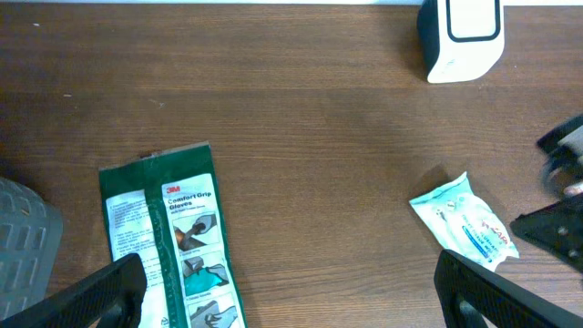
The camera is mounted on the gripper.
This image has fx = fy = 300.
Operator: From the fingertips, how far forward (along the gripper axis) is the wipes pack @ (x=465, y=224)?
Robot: 21.6 cm.
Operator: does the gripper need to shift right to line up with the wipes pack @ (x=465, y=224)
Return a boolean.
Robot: True
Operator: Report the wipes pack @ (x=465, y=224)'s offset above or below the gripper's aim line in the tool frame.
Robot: Down by 14.9 cm.
